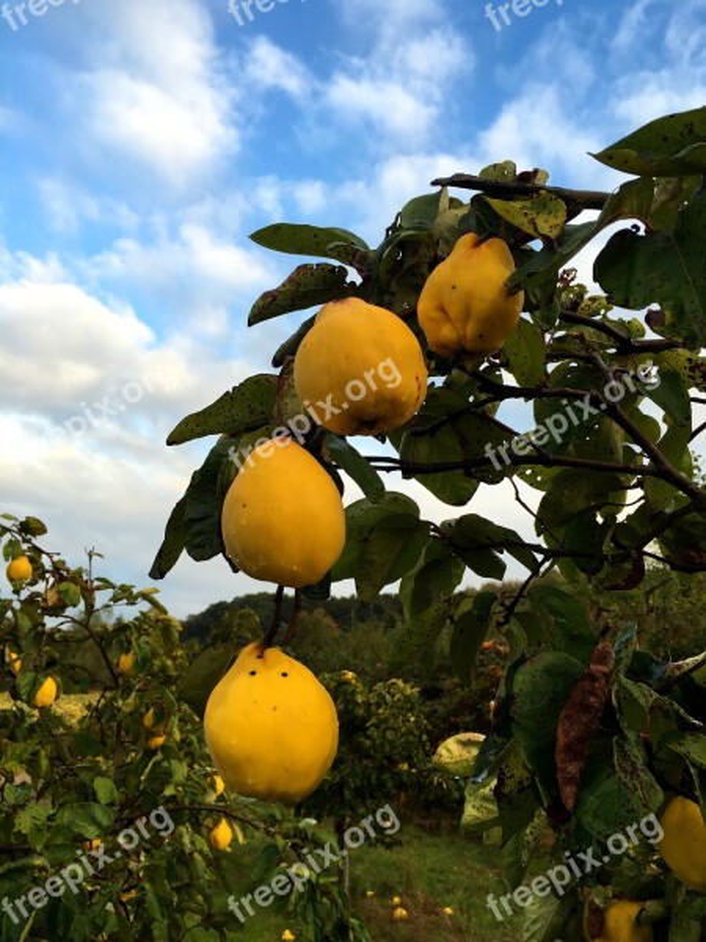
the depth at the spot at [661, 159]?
The spot at [661, 159] sits about 71.5 cm away.
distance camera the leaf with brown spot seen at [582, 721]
About 74.8 cm.
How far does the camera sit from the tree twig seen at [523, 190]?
Looks like 78.6 cm.
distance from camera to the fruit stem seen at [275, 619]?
It's roughly 74.6 cm from the lens.
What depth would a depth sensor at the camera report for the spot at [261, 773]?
I'd say 73.3 cm.
